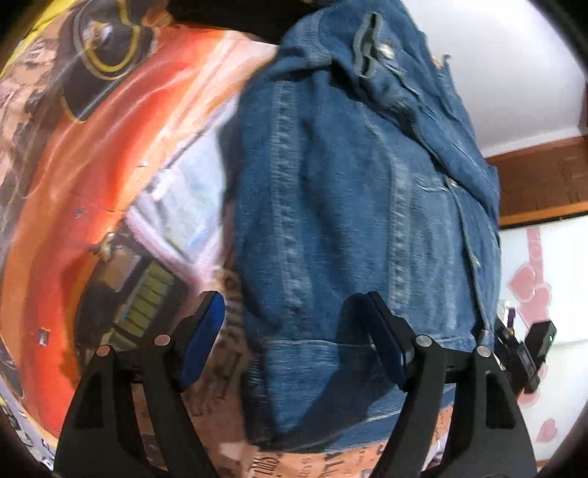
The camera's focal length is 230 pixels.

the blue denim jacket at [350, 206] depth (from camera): 0.120 m
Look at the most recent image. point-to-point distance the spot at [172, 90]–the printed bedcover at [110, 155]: 0.074 m
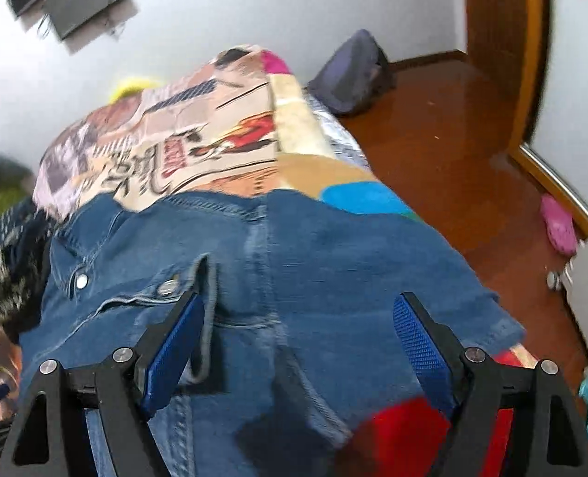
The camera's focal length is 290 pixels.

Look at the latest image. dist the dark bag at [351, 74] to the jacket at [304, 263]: 1.248 m
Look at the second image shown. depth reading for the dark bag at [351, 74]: 1.155 m
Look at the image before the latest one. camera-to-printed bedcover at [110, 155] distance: 0.110 m
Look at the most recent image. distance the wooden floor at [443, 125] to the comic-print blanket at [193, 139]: 1.114 m
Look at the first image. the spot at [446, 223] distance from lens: 0.158 m
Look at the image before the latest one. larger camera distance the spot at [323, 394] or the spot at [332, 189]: the spot at [332, 189]
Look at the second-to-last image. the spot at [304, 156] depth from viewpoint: 0.128 m
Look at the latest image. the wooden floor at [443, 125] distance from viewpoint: 1.115 m
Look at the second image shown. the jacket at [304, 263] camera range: 0.216 m
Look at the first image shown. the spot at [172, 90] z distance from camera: 0.135 m
